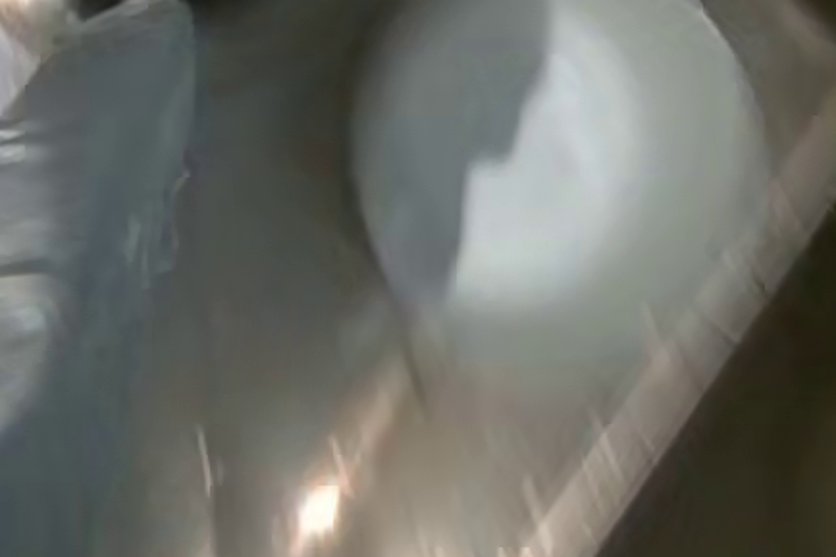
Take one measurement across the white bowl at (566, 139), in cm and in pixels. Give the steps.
Actual size: about 12.2 cm
Edges: (387, 277), (713, 27)
Size in the image = sqrt((713 - 387)^2 + (277 - 27)^2) = 411 px
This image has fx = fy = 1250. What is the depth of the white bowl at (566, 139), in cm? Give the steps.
Distance from the camera = focal length * actual size / size in the image = 1250 * 12.2 / 411 = 37.1 cm
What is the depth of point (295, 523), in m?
0.370
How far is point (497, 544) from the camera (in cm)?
39.7
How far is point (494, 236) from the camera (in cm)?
36.8
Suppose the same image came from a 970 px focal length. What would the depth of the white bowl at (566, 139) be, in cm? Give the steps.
Distance from the camera = focal length * actual size / size in the image = 970 * 12.2 / 411 = 28.8 cm
